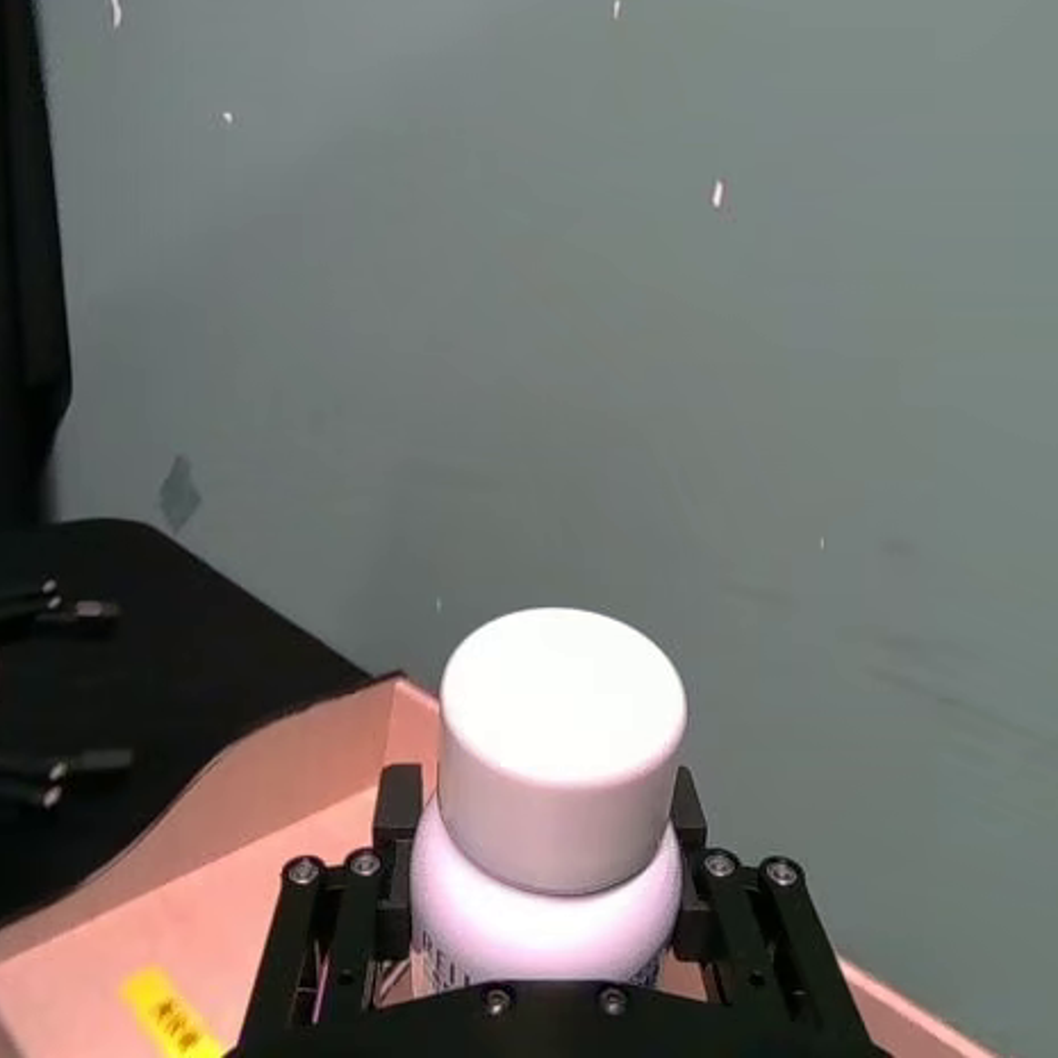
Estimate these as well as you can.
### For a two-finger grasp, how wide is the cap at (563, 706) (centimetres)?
2.8 centimetres

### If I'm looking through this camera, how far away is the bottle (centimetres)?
10.2 centimetres

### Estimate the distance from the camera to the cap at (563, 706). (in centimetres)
10.6 centimetres

